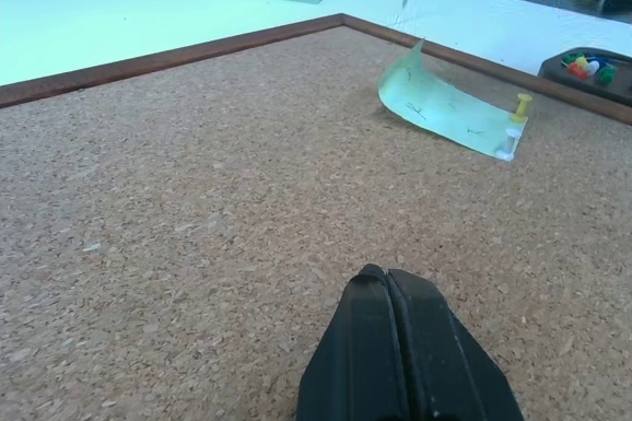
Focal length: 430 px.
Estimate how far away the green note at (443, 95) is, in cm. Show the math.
True size ≈ 7.0 cm
Endpoints: (390, 68), (520, 135)
Apparent size = √((520 - 390)² + (135 - 68)²) = 146 px
Depth = focal length · true size / apparent size = 430 · 7.0 / 146 = 20.6 cm
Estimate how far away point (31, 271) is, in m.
0.115
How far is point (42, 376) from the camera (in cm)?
9.3
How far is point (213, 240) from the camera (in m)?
0.130
